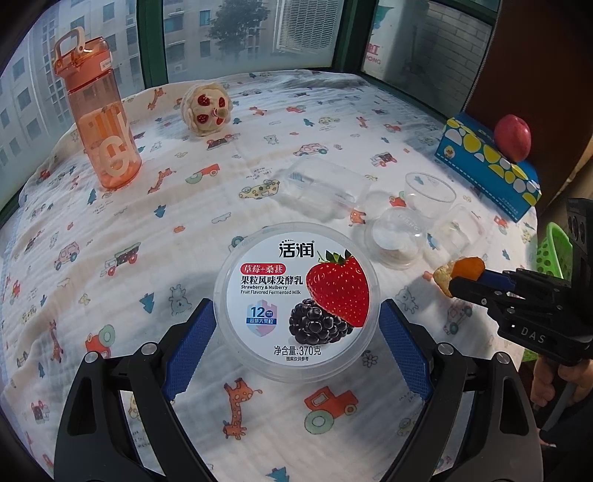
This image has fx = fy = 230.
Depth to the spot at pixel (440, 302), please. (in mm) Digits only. 194
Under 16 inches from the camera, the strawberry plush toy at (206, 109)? yes
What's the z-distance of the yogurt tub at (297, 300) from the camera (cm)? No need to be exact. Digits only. 11
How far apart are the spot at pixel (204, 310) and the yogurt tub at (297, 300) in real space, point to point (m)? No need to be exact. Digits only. 0.05
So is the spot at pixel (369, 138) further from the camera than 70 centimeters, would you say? no
